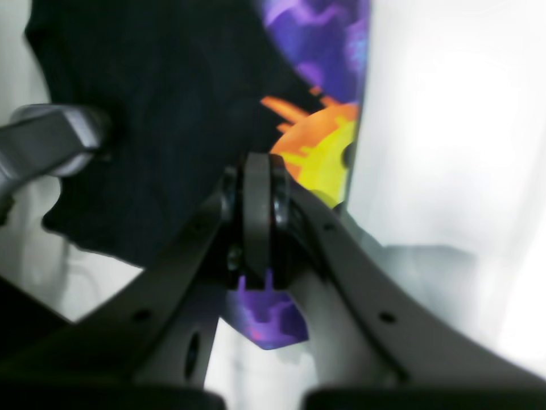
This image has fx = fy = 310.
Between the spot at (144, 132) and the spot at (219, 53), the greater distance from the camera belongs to the spot at (144, 132).
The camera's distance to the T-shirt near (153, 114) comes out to 235 millimeters.
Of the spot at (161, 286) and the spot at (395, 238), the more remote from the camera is the spot at (395, 238).
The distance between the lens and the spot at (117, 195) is 264 millimeters.
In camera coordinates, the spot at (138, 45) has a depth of 236 millimeters.
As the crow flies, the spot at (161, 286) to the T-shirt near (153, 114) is 204 millimeters.
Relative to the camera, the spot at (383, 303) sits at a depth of 61 millimeters.
